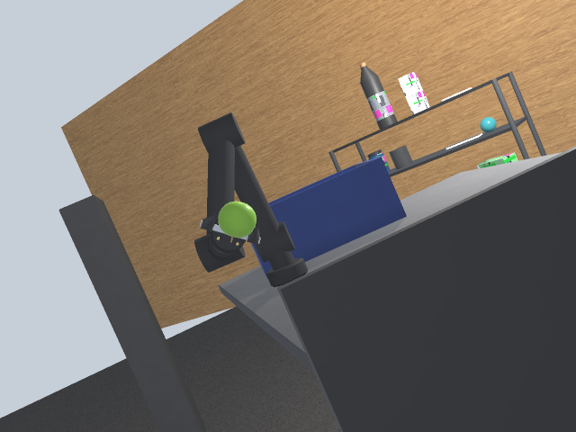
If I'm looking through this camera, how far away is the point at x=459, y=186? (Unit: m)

The point at x=459, y=186 appears at a camera distance of 1.8 m.

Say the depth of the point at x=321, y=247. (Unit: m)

The camera sees the point at x=321, y=247 at a depth of 1.6 m.

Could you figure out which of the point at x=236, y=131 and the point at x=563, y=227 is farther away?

Looking at the point at x=236, y=131 and the point at x=563, y=227, the one further back is the point at x=236, y=131.

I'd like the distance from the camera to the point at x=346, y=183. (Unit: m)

In camera coordinates, the point at x=346, y=183 has a depth of 1.6 m.

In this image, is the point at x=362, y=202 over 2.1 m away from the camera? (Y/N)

N

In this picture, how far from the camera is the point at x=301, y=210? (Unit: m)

The distance from the camera to the point at x=301, y=210 is 1.6 m.

